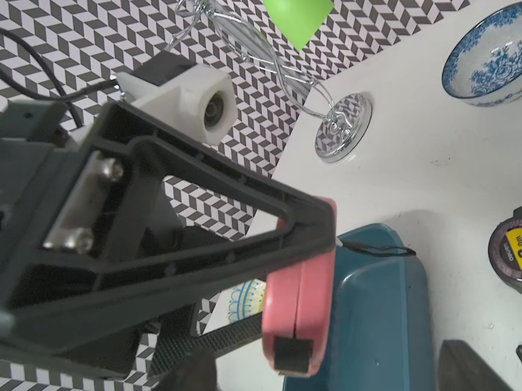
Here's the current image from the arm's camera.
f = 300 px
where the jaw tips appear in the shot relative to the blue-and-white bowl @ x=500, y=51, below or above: below
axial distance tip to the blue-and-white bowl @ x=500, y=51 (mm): 341
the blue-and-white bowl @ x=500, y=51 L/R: right
